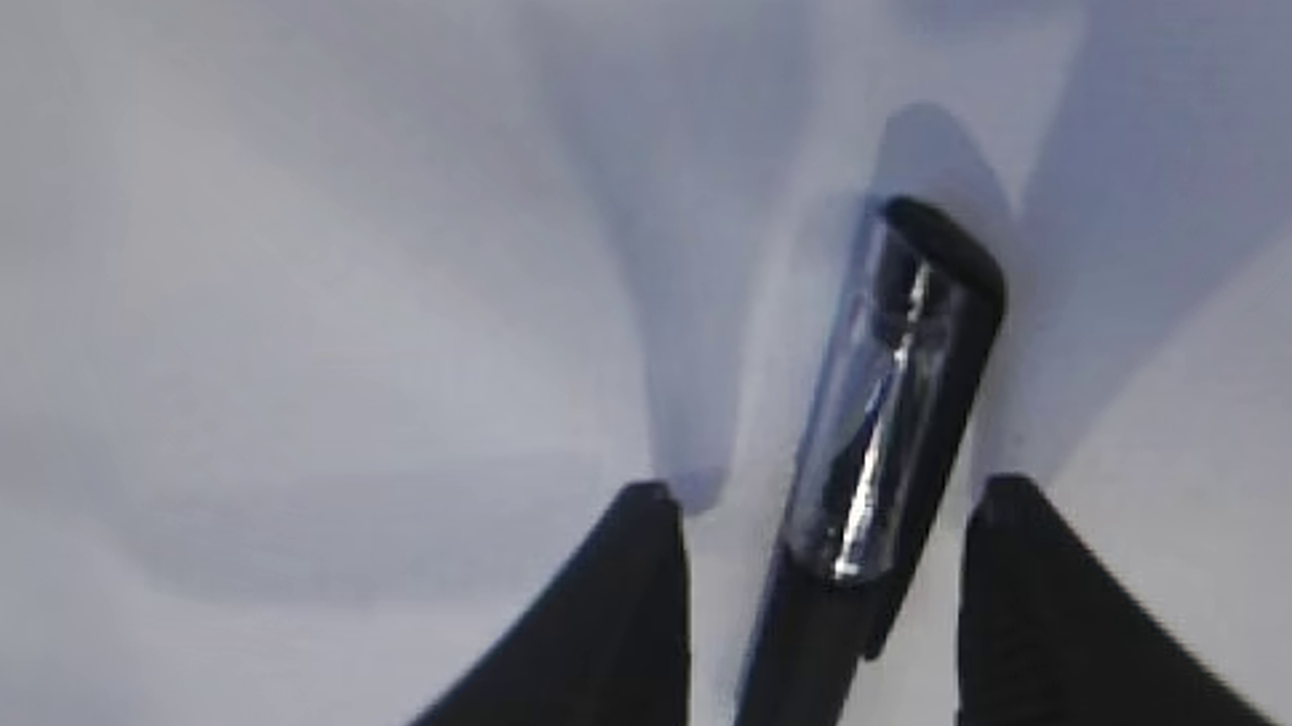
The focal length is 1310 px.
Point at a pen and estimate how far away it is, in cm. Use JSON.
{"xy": [924, 292], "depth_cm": 10.8}
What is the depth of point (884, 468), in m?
0.117
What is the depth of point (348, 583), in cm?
13.6
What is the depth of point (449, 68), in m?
0.108
